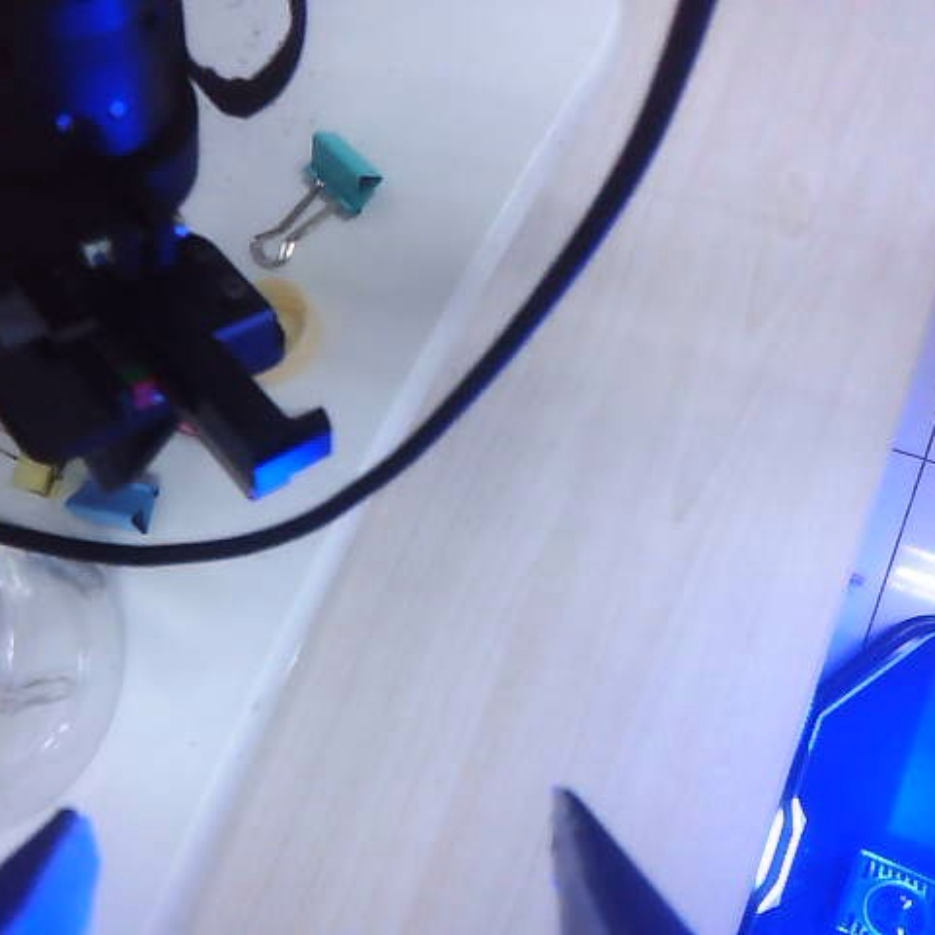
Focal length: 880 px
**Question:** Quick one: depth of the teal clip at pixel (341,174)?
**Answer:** 29.8 cm.

